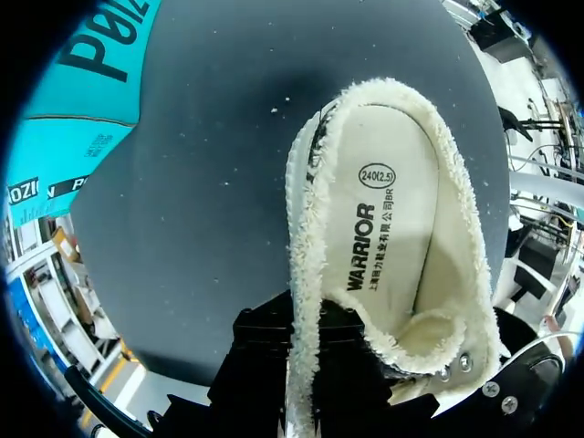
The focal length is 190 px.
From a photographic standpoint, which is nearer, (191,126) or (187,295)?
(191,126)

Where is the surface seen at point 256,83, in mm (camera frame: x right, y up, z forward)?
(-31, 107, 115)

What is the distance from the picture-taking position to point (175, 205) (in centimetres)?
13.9

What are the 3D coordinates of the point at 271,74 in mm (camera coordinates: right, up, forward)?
(-20, 114, 113)

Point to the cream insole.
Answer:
(388, 220)

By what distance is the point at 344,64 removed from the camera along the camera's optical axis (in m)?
0.110

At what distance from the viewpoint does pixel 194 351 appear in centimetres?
18.6

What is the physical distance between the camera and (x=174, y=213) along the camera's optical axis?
140 mm

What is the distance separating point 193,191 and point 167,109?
0.082 m

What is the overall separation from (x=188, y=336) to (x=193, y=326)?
1.08 inches

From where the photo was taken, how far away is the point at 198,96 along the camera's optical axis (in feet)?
0.381

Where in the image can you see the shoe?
[315,156]

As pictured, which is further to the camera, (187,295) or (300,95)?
(187,295)

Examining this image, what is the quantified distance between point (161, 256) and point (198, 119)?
12.9 cm

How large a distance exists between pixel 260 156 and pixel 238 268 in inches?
3.56

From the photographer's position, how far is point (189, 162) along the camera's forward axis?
130 millimetres

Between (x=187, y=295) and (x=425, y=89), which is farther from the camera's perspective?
(x=187, y=295)

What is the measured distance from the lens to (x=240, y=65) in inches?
4.33

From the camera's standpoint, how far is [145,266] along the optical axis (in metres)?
0.155
